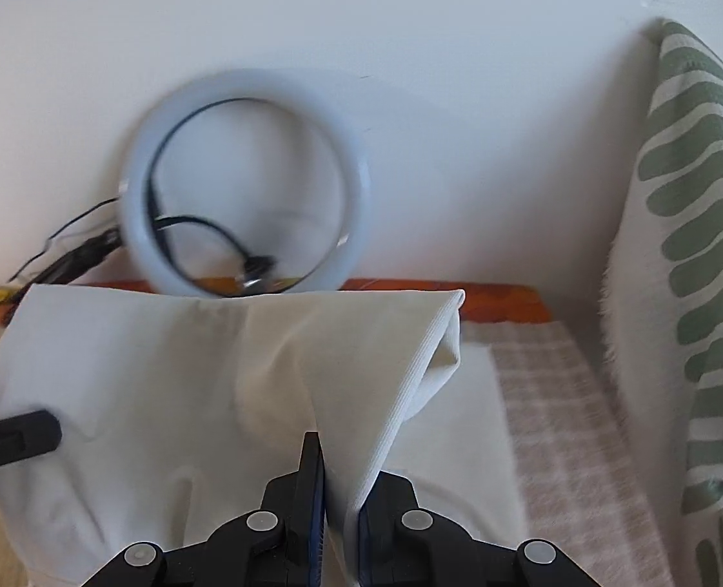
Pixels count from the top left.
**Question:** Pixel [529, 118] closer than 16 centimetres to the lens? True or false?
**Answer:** false

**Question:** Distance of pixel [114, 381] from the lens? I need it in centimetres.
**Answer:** 14.4

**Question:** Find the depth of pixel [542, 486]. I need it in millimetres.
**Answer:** 269

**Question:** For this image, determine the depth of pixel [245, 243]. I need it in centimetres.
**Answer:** 42.0

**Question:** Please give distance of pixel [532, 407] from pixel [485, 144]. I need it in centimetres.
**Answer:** 26.5

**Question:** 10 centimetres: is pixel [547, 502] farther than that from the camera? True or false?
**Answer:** true

